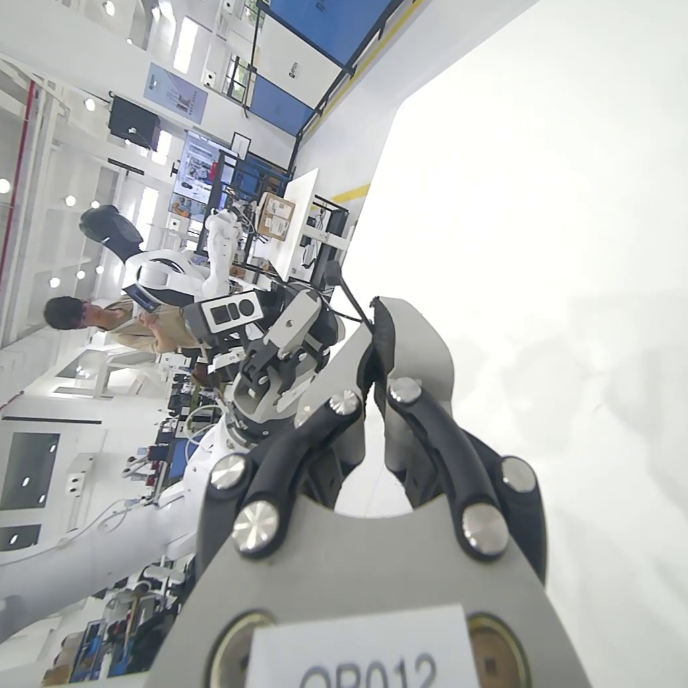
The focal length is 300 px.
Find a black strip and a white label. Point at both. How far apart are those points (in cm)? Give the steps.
Black strip: at (55, 420), depth ≈ 416.3 cm
White label: at (406, 648), depth ≈ 4.4 cm
Offset across the image ≈ 489.0 cm
Depth offset = 416.3 − 4.4 = 411.9 cm
Total distance = √(offset across the image² + depth offset²) = √(489.0² + 411.9²) = 639.4 cm
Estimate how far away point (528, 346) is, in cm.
25.8
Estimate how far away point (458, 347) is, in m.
0.33
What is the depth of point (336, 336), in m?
0.24
